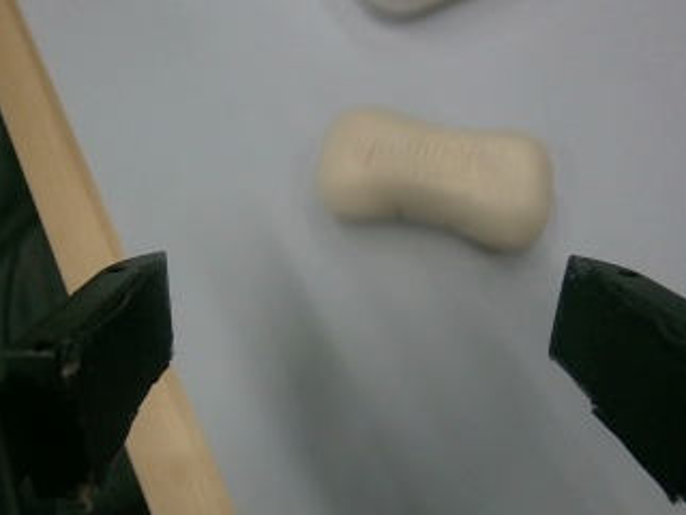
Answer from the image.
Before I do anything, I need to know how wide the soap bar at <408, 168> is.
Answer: Somewhere near 3.8 centimetres.
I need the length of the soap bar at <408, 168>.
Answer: Somewhere around 8.8 centimetres.
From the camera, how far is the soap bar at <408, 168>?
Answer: 17.7 centimetres or so.
